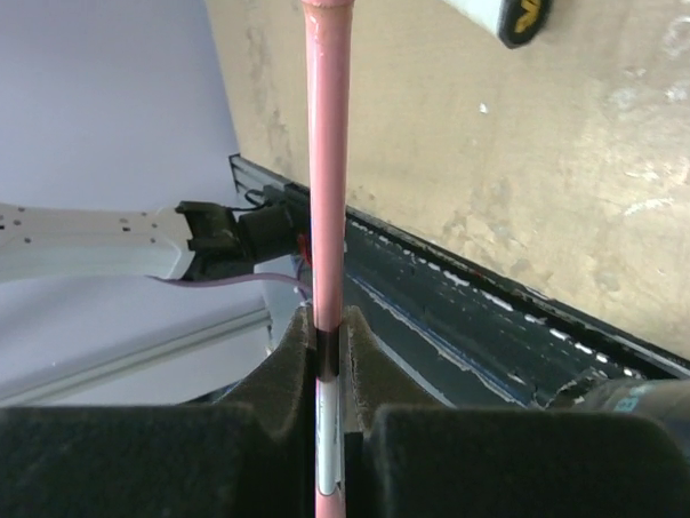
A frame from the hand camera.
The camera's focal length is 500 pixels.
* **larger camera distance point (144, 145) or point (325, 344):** point (144, 145)
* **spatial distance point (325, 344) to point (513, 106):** 19 centimetres
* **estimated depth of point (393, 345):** 45 centimetres
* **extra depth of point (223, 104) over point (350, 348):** 70 centimetres
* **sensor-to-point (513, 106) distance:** 25 centimetres
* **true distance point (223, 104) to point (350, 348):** 77 centimetres
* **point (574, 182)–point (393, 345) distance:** 26 centimetres
